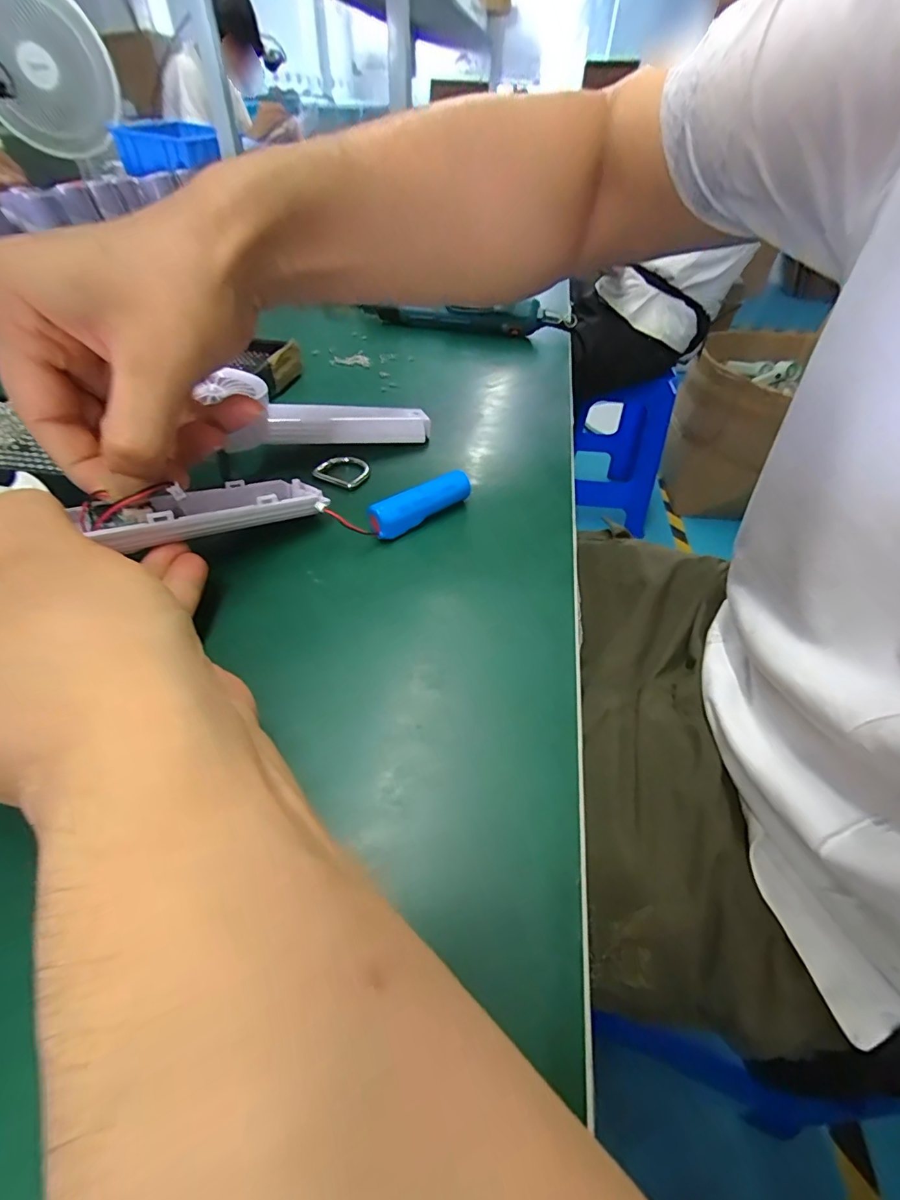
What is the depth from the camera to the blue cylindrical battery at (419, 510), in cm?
27.5
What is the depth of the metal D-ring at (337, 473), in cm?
31.1
